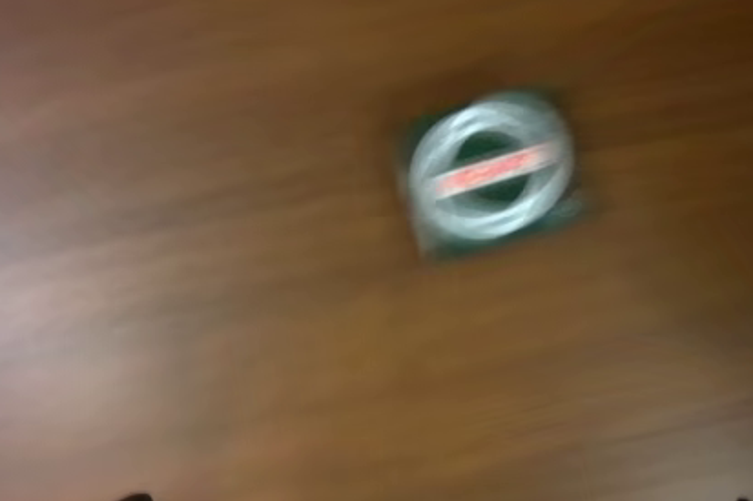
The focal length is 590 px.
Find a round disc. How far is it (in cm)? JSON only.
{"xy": [493, 170], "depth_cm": 25.6}
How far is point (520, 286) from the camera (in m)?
0.29
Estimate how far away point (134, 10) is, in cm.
26.4
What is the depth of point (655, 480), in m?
0.30
